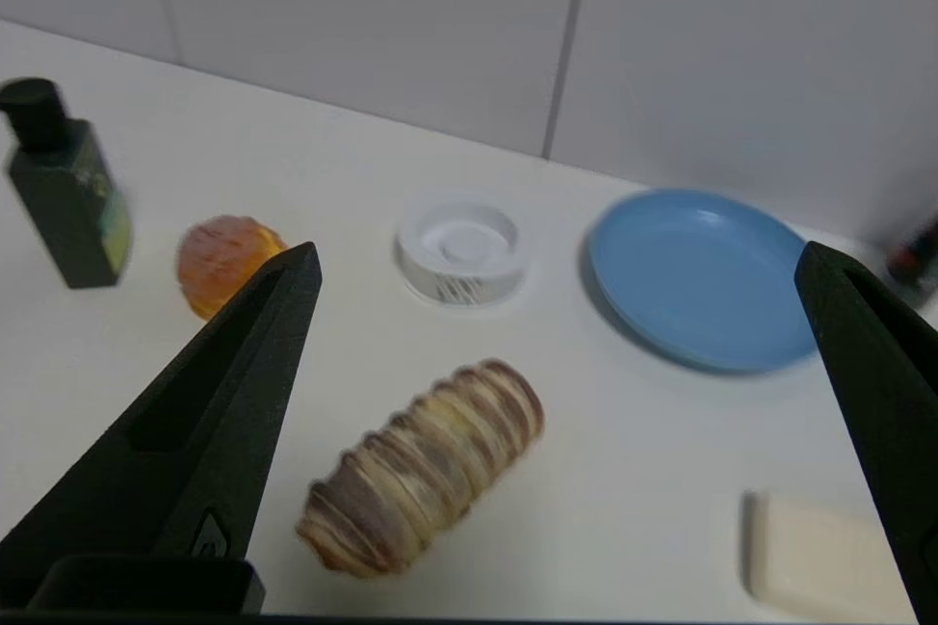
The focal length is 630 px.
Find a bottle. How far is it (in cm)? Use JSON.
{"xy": [58, 168], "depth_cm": 36.5}
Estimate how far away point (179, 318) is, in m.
0.428
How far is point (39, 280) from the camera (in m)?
0.436
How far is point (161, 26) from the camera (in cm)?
63.6
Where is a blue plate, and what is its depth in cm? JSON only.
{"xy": [695, 257], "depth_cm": 53.1}
